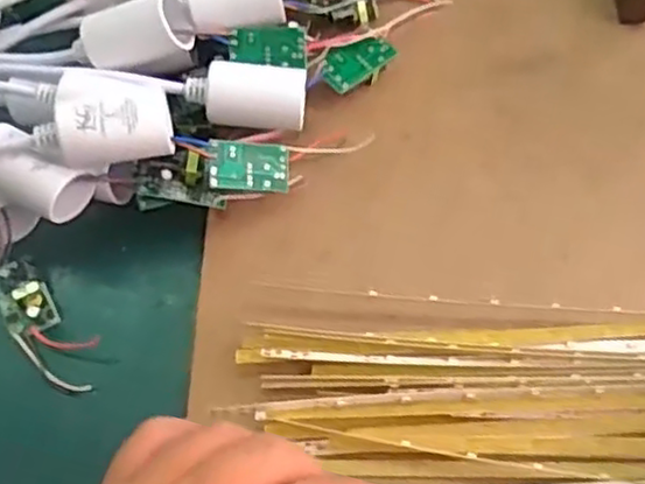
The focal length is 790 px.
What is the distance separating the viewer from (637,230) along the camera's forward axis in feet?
1.114

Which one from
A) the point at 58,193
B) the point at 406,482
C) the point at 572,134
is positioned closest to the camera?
the point at 406,482

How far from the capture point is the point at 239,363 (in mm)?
325

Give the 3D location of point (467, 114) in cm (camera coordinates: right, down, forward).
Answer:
(6.9, -6.1, 37.7)

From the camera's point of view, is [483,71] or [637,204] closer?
[637,204]

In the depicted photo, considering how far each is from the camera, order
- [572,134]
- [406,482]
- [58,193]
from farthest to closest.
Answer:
[572,134] > [58,193] > [406,482]

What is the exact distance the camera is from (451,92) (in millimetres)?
385

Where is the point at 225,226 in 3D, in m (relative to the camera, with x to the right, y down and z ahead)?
(-0.044, -0.007, 0.363)

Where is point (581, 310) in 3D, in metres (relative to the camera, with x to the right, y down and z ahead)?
(0.107, 0.028, 0.320)

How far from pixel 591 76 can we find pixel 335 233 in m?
0.148

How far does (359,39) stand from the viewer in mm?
383

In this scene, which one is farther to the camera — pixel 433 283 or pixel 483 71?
pixel 483 71

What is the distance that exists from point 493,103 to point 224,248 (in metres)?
0.146

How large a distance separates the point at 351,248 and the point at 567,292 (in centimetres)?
9.4

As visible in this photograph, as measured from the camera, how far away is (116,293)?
0.359 m

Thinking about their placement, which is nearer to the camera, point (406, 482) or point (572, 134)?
point (406, 482)

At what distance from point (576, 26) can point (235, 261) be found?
208 millimetres

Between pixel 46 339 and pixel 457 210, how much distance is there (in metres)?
0.189

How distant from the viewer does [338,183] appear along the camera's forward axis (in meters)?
0.366

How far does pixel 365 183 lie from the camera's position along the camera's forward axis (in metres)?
0.365

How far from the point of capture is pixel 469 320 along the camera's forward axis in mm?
322

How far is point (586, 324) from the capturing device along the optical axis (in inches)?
12.56

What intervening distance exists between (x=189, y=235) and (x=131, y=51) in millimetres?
85
